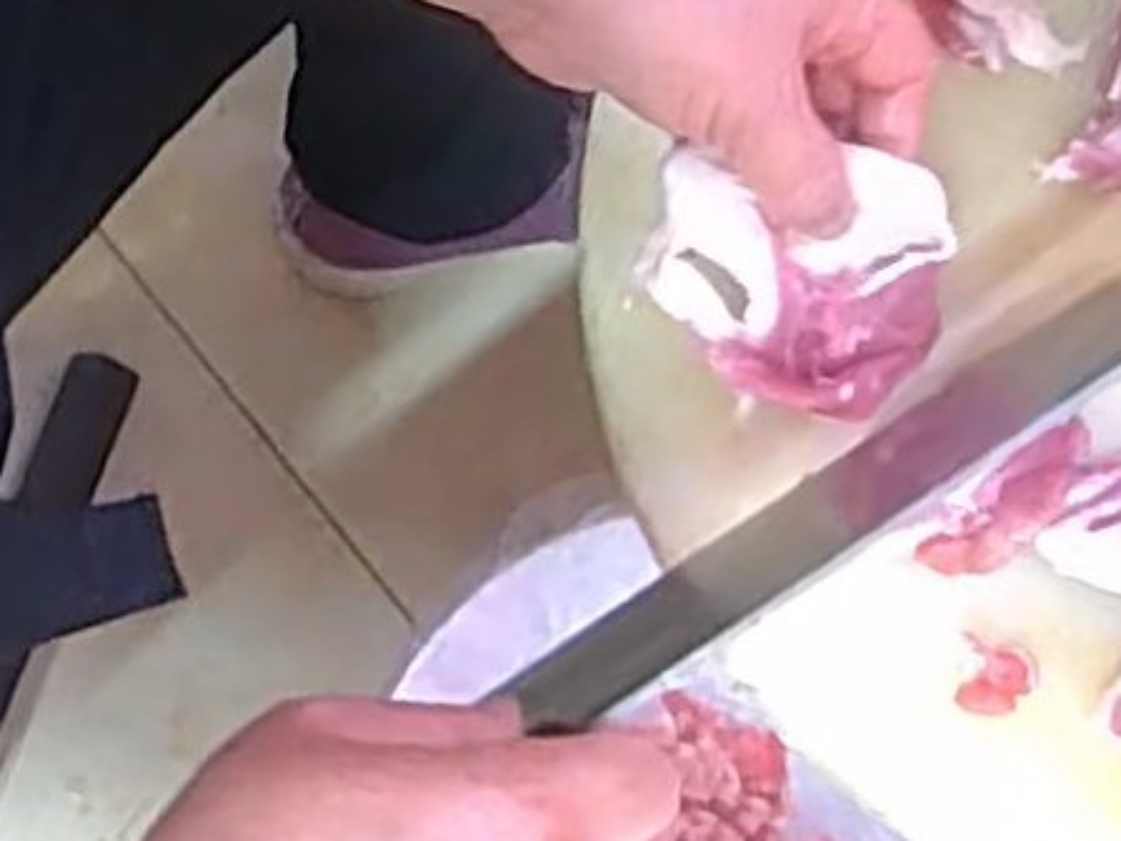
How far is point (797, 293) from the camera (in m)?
0.405
